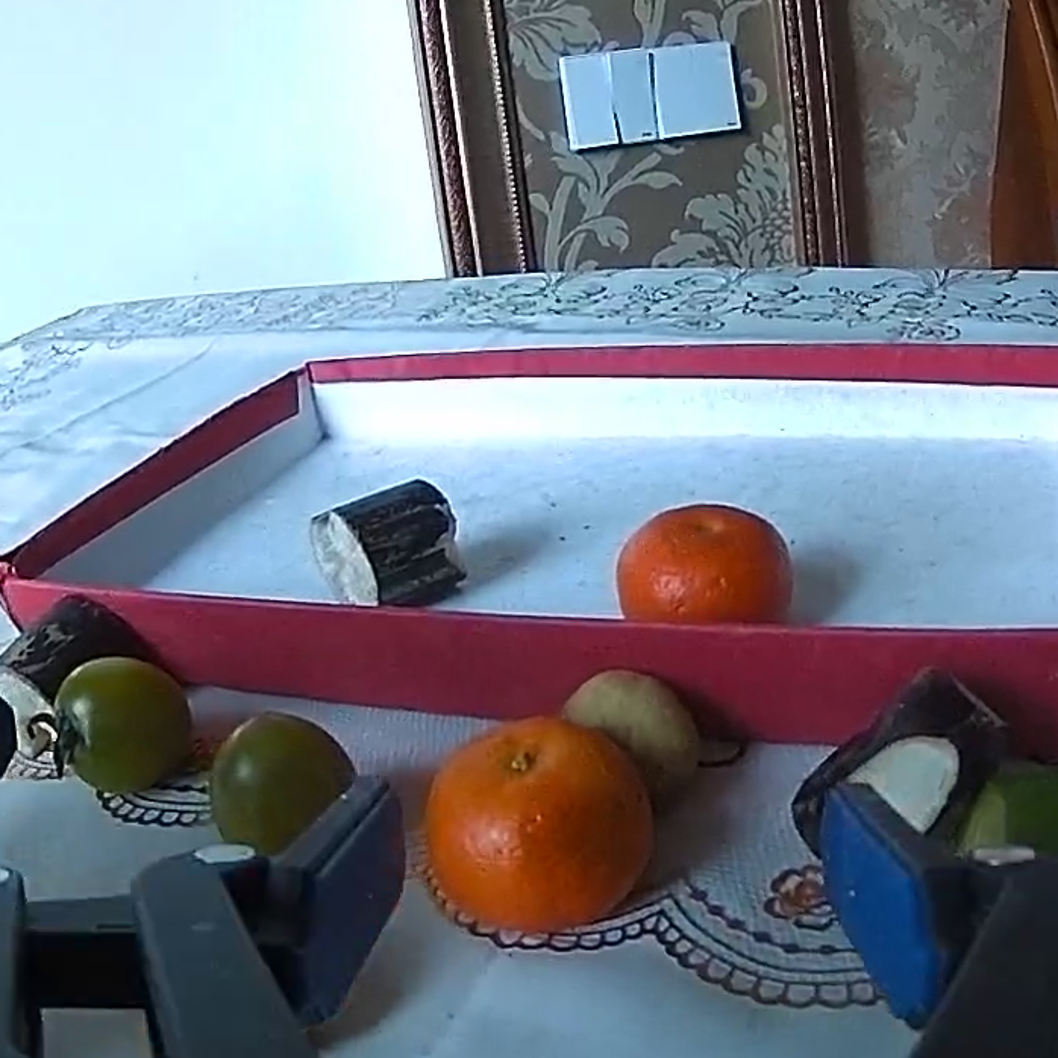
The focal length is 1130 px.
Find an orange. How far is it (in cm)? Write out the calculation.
Position in the image: (540, 823)
Edges: (426, 837), (651, 813)
Span in the image = sqrt((651 - 426)^2 + (837 - 813)^2) = 226 px
Actual span ≈ 4.2 cm
Depth = focal length * actual span / span in the image = 1130 * 4.2 / 226 = 21.0 cm
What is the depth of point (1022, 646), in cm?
21.5
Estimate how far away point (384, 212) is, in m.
0.994
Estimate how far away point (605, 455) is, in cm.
40.6
